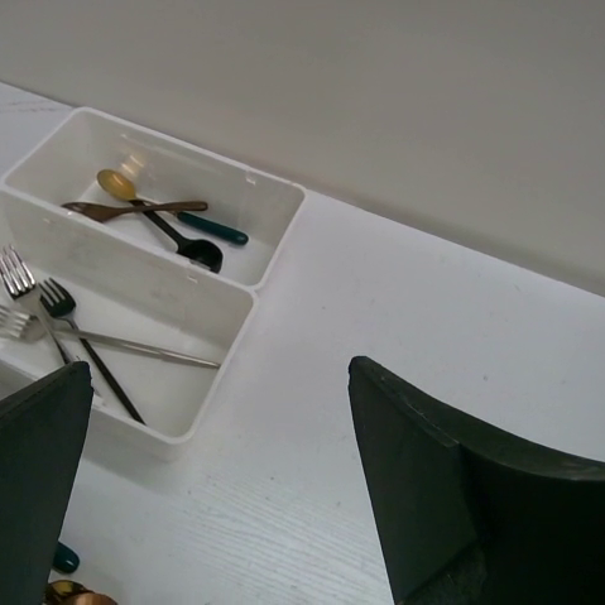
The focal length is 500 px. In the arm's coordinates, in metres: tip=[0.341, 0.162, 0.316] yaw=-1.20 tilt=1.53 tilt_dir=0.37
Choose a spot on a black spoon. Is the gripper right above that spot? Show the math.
Black spoon: at (202, 251)
Where the gripper would land: (198, 561)
Offset right in the image ≈ -0.009 m
Offset up in the image ≈ 0.280 m
Image right, in the arm's axes = (cos(yaw), sin(yaw)) = (cos(-1.20), sin(-1.20)) = (0.362, -0.932)
Image up, in the arm's axes = (-sin(yaw), cos(yaw)) = (0.932, 0.362)
Move = offset right × image right + offset up × image up = -0.009 × (0.362, -0.932) + 0.280 × (0.932, 0.362) = (0.258, 0.110) m
Goal = tip + move = (0.341, 0.162) + (0.258, 0.110) = (0.599, 0.272) m
Length of the move = √(0.258² + 0.110²) = 0.280 m
Lined up (within 0.02 m)? 0.280 ≥ 0.02, so no
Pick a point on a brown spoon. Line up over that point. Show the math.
Brown spoon: at (104, 210)
Where the gripper would land: (198, 561)
Offset right in the image ≈ -0.120 m
Offset up in the image ≈ 0.345 m
Image right, in the arm's axes = (cos(yaw), sin(yaw)) = (cos(-1.20), sin(-1.20)) = (0.362, -0.932)
Image up, in the arm's axes = (-sin(yaw), cos(yaw)) = (0.932, 0.362)
Move = offset right × image right + offset up × image up = -0.120 × (0.362, -0.932) + 0.345 × (0.932, 0.362) = (0.278, 0.237) m
Goal = tip + move = (0.341, 0.162) + (0.278, 0.237) = (0.619, 0.399) m
Length of the move = √(0.278² + 0.237²) = 0.365 m
Lined up already (within 0.02 m)? 0.365 ≥ 0.02, so no
